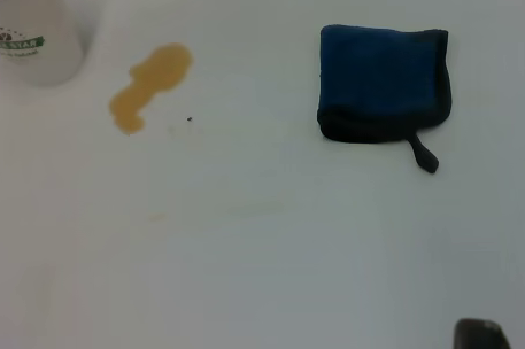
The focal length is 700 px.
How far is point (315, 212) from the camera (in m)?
0.540
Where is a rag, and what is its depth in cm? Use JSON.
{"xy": [381, 82], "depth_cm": 58.7}
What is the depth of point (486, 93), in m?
0.594
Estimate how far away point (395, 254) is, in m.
0.518
